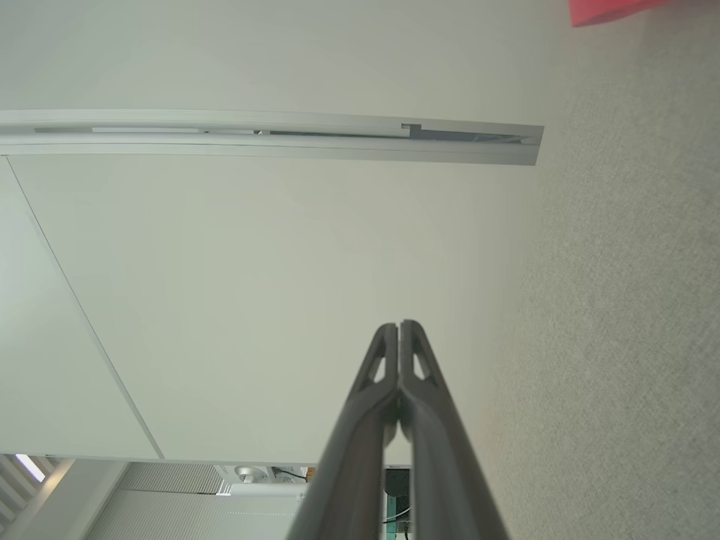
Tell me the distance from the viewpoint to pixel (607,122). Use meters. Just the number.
0.233

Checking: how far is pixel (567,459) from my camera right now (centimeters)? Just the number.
24.9

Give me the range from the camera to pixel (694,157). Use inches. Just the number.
6.1

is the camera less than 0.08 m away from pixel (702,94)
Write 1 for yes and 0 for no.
0

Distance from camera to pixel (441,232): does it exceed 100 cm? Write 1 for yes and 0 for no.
0

